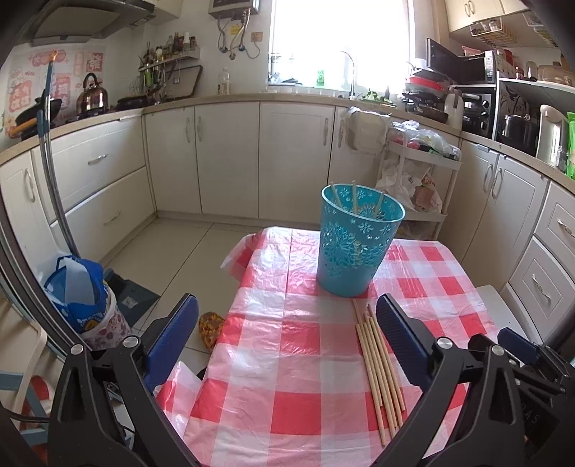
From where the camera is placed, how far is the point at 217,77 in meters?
1.278

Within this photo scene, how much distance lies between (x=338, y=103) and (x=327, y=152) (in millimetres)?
259

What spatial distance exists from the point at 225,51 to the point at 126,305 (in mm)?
1714

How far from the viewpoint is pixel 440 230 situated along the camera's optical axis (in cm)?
108.6

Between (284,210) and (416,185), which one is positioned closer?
(416,185)

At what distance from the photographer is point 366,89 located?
130.3 cm

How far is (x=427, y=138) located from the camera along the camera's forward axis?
2.307 ft

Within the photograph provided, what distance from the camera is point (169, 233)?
4.048 ft

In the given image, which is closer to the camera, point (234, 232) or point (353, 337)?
point (353, 337)

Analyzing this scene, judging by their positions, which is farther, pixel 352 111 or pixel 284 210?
pixel 284 210

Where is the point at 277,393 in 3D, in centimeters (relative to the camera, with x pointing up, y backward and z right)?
(-18.5, -20.8, -1.0)

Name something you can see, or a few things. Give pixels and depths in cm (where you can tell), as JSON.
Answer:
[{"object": "blue-and-white bag", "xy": [83, 298]}, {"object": "turquoise cut-out bin", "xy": [356, 244], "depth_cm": 29.0}, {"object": "mop handle", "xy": [50, 161]}, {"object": "white trolley", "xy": [417, 172], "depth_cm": 80.6}, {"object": "red-checked tablecloth", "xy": [288, 359], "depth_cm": 25.2}]

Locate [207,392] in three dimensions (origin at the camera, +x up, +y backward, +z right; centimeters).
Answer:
(-18.3, -19.6, -9.1)

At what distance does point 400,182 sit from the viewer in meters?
0.836

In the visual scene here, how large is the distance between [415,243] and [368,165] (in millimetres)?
660

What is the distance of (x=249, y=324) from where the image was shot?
0.295m

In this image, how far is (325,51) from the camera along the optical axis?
1.195m

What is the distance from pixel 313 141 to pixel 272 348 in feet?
3.233
